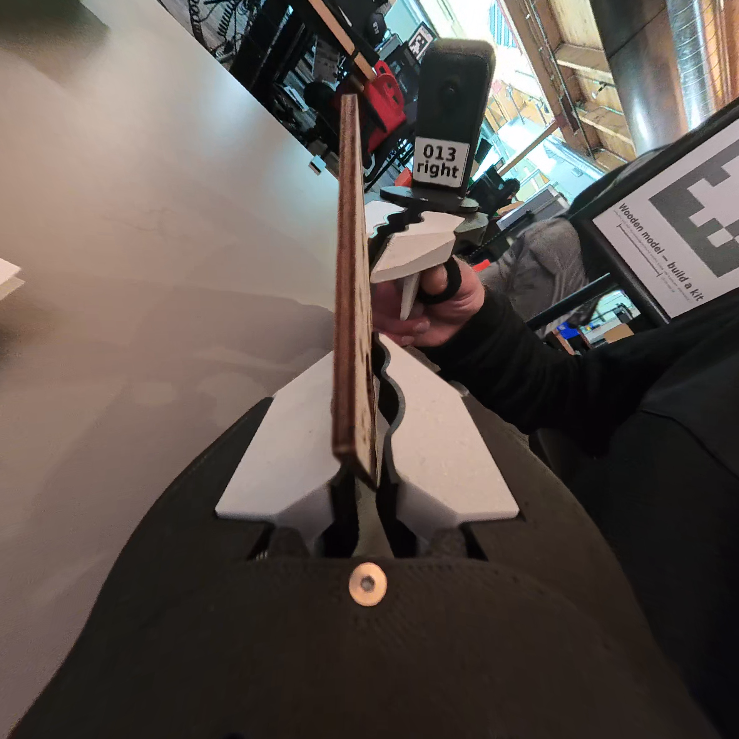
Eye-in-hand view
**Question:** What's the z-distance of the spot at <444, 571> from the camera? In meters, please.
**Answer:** 0.051 m

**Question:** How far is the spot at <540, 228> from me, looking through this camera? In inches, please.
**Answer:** 41.0 in

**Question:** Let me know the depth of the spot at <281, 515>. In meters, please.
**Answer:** 0.063 m

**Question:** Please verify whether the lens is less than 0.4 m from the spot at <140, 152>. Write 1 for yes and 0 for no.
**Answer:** 1

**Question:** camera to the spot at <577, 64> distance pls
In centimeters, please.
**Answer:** 443.8 cm

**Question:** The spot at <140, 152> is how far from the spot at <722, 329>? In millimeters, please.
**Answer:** 475 mm

